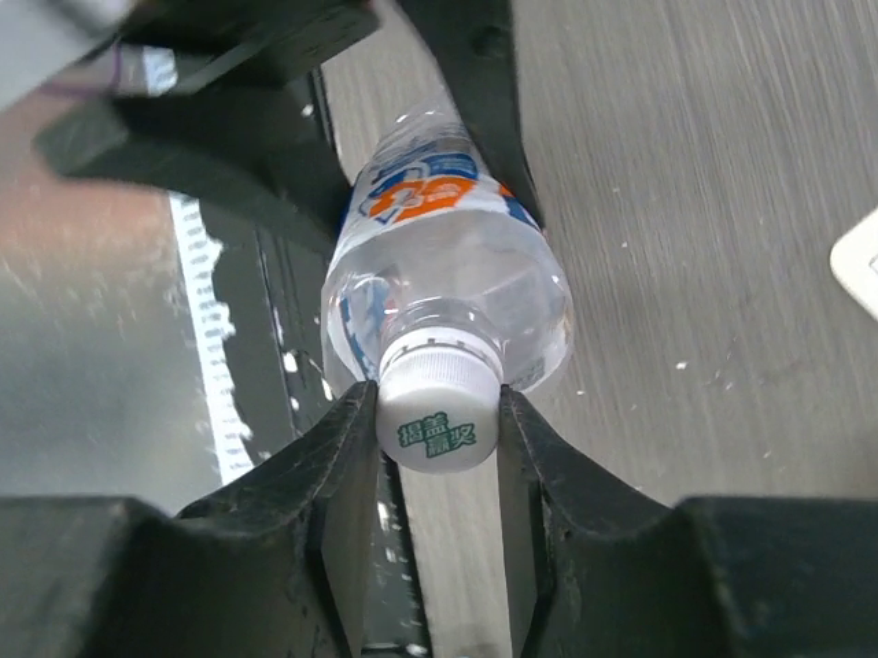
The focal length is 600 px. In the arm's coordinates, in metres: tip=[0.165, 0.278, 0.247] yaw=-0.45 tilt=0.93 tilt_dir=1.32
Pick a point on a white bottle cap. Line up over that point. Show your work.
White bottle cap: pixel (441, 373)
Going straight down, the gripper lands at: (438, 397)
Gap right in the picture ≈ 0.006 m
Gap up in the picture ≈ 0.006 m
Picture right, in the arm's axes = (cos(yaw), sin(yaw)) = (cos(-0.45), sin(-0.45)) = (0.900, -0.435)
Picture up, in the arm's axes = (-sin(yaw), cos(yaw)) = (0.435, 0.900)
Move = gap right × picture right + gap up × picture up = 0.006 × (0.900, -0.435) + 0.006 × (0.435, 0.900) = (0.008, 0.003) m
New position = tip + move = (0.165, 0.278) + (0.008, 0.003) = (0.173, 0.281) m
Distance to move = √(0.008² + 0.003²) = 0.009 m
Lined up already (within 0.02 m)? 0.009 < 0.02, so yes
